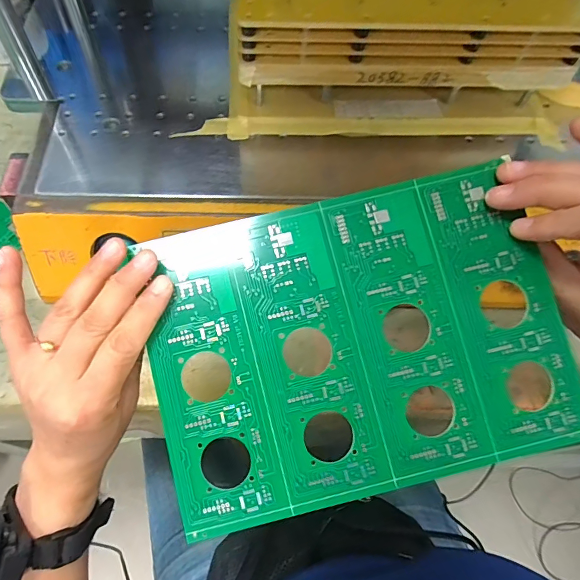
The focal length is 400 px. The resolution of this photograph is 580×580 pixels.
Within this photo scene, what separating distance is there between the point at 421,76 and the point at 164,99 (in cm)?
24.5

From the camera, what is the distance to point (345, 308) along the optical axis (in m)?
0.237

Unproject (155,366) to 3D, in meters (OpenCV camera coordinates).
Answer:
(-0.077, 0.044, 0.219)

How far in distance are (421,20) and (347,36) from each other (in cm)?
5.9

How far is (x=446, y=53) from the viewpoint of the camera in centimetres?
38.1

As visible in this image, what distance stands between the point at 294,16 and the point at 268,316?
0.856 ft

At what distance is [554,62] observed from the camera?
400 millimetres

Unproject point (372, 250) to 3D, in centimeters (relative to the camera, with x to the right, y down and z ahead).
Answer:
(4.7, -2.1, 24.6)

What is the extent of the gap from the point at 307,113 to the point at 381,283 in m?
0.248

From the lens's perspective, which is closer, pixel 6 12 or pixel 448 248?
pixel 448 248

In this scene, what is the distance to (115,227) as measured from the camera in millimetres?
350

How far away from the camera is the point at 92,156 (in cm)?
37.5

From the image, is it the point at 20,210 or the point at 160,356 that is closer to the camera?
the point at 160,356

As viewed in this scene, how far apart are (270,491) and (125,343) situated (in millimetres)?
113

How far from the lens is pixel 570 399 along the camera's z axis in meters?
0.240

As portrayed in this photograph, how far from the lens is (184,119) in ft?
1.337

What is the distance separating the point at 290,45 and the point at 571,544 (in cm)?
131.5

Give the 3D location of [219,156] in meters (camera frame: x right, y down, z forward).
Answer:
(-0.070, -0.125, 0.394)

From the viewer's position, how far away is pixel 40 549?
8.80 inches

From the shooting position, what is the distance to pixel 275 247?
0.796ft

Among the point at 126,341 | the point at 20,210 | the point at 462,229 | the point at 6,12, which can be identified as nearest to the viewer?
the point at 126,341

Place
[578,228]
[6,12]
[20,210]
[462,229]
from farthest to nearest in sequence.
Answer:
[6,12]
[20,210]
[462,229]
[578,228]

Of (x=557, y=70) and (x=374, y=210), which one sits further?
(x=557, y=70)
